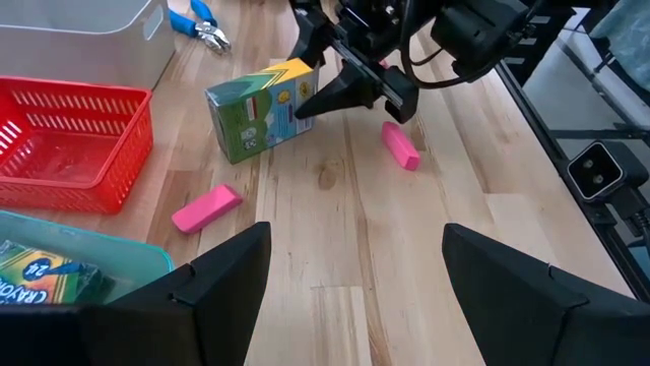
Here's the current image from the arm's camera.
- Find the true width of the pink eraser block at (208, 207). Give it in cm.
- roughly 2.3 centimeters
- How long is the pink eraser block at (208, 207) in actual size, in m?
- roughly 0.053 meters
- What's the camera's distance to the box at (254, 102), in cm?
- roughly 28.6 centimeters
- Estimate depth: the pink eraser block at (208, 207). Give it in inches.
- roughly 10.8 inches
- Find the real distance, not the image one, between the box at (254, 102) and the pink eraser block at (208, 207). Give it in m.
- roughly 0.099 meters
